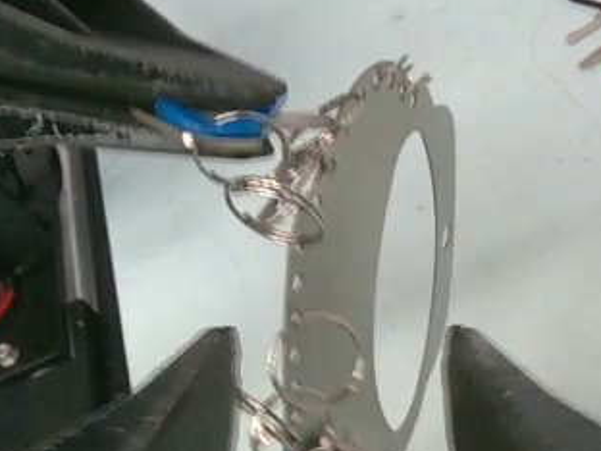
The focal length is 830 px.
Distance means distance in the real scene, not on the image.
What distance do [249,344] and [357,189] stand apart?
297 mm

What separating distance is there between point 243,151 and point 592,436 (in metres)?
0.093

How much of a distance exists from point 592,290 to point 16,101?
1.091 feet

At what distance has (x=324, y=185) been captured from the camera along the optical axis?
0.178 metres

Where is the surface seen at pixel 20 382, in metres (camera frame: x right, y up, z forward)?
(-0.168, -0.095, 0.506)

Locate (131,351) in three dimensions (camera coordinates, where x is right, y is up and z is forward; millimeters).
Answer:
(-100, -76, 499)

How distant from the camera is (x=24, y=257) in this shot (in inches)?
21.40

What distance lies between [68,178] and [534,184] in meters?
0.320

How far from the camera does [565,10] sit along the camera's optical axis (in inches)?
21.09

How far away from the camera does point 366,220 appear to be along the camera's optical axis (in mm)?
190

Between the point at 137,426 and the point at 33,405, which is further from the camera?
the point at 33,405

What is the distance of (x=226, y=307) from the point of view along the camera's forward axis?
1.610 feet

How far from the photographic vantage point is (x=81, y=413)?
47.6cm

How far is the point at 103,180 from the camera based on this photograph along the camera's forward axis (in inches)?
23.49

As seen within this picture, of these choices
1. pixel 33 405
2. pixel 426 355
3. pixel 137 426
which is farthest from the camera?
pixel 33 405

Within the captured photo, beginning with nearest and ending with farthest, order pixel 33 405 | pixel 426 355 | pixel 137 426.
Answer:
1. pixel 137 426
2. pixel 426 355
3. pixel 33 405

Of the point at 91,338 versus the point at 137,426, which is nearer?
the point at 137,426

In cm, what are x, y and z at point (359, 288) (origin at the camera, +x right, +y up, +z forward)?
(1.4, -1.5, 19.1)

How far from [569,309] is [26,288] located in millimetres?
338

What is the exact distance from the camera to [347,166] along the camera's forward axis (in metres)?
0.183

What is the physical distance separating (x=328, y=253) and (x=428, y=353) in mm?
259

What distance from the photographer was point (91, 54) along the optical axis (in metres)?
0.154
